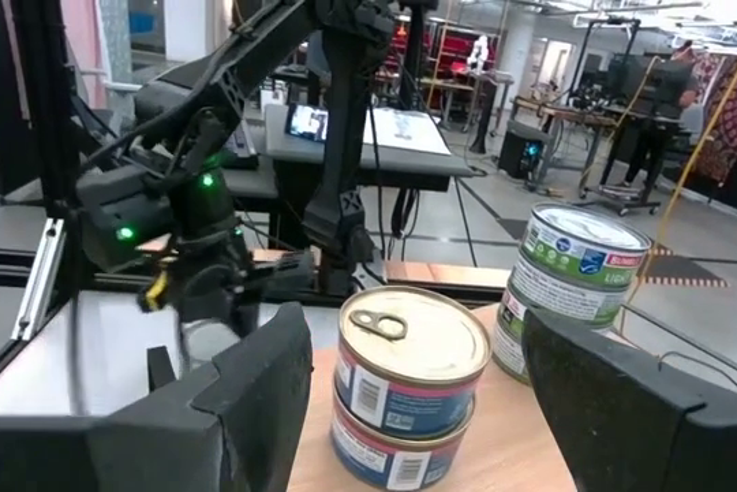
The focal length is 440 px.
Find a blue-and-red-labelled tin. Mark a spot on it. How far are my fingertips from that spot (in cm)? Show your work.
Where the fingertips would meet: pixel (426, 323), depth: about 10.9 cm
Blue-and-red-labelled tin: pixel (412, 336), depth: about 23.8 cm
Ahead = object depth - fingertip depth = 23.8 - 10.9 = 12.9 cm
Right of the fingertips: about 0.5 cm
Down from the fingertips: about 2.9 cm
Straight-line distance = sqrt(ahead^2 + right^2 + down^2) = sqrt(12.9^2 + 0.5^2 + 2.9^2) = 13.2 cm
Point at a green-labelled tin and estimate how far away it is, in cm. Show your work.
Pixel: (586, 248)
Opposite edges: (528, 228), (639, 266)
Span in the image = sqrt((639 - 528)^2 + (266 - 228)^2) = 117 px
Real span: about 8.0 cm
Depth = focal length * real span / span in the image = 440 * 8.0 / 117 = 30.1 cm
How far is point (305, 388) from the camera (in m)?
0.097
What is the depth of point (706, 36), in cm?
438.3
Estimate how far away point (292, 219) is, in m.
1.002
